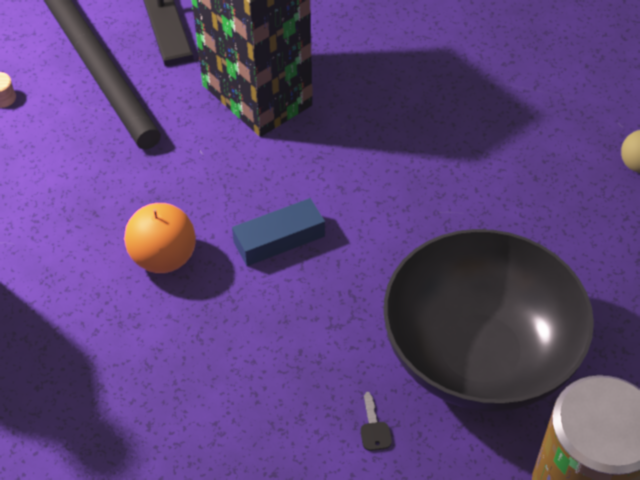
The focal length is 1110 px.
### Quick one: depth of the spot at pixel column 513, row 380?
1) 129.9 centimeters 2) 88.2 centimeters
2

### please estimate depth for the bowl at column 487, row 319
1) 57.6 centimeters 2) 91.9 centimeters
2

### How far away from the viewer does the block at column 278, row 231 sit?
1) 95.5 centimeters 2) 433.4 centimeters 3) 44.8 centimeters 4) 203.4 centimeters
1

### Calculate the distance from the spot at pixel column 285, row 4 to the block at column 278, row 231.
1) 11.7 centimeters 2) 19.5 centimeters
2

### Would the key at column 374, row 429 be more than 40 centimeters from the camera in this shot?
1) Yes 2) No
1

